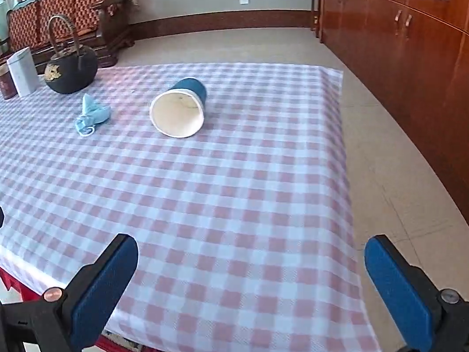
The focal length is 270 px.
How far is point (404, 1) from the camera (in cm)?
92.1
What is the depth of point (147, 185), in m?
0.300
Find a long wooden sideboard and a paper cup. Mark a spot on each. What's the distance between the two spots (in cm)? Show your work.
Long wooden sideboard: at (428, 26), depth ≈ 81.4 cm
Paper cup: at (177, 111), depth ≈ 35.1 cm
Gap in the image plane ≈ 92.1 cm
Depth gap = 81.4 − 35.1 = 46.3 cm
Straight-line distance = √(gap in the image plane² + depth gap²) = √(92.1² + 46.3²) = 103.1 cm
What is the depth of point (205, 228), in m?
0.253
